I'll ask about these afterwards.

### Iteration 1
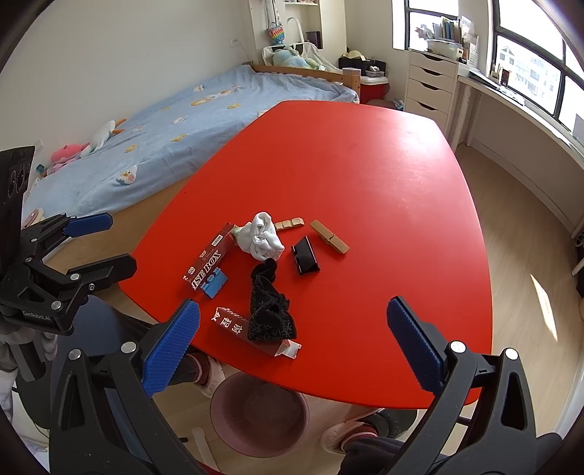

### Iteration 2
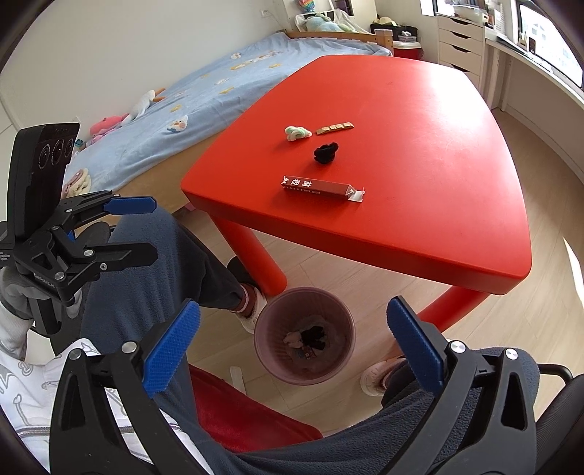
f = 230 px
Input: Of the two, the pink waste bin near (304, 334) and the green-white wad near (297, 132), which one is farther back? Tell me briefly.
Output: The pink waste bin, I'd say.
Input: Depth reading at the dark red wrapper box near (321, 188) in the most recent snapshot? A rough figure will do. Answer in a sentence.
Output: That's 236 mm.
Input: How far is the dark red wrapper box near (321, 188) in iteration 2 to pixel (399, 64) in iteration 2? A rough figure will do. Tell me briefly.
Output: Around 603 mm, point to point.
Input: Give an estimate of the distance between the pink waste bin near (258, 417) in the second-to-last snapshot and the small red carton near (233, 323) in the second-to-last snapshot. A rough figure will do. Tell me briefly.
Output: ~496 mm
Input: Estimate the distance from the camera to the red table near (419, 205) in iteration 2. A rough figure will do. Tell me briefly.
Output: Approximately 213 mm.
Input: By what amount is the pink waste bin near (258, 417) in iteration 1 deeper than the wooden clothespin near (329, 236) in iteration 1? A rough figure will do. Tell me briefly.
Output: Roughly 200 mm.
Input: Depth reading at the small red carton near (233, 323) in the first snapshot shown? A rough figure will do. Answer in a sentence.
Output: That's 206 mm.
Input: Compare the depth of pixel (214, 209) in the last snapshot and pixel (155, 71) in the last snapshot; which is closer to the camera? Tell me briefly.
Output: Should be pixel (214, 209) in the last snapshot.
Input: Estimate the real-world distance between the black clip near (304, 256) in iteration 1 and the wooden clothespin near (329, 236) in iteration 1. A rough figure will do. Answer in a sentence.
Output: The distance is about 42 mm.
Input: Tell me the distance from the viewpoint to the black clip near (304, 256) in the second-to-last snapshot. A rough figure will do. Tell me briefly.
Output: About 256 mm.
